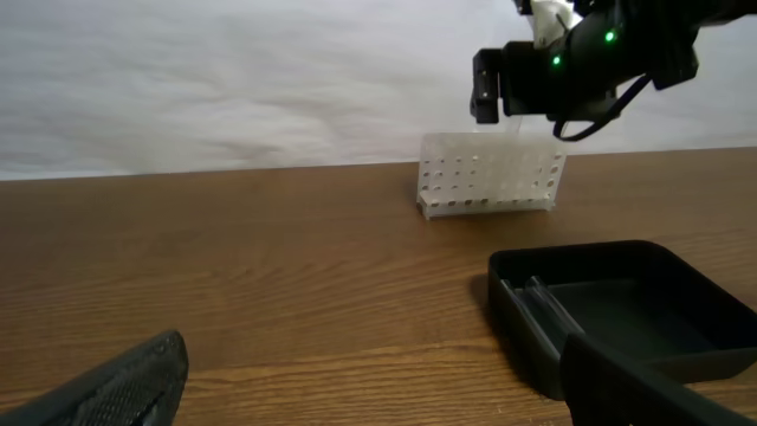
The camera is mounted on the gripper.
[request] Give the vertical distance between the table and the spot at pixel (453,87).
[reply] about 12 cm
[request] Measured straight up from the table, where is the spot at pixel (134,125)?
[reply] about 8 cm
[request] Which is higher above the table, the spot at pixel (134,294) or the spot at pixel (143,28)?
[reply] the spot at pixel (143,28)
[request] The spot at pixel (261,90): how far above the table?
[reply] about 12 cm
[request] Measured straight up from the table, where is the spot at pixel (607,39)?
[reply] about 23 cm
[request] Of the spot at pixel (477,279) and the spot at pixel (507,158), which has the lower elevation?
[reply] the spot at pixel (477,279)
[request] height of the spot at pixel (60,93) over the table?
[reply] about 12 cm
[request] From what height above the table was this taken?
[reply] about 25 cm
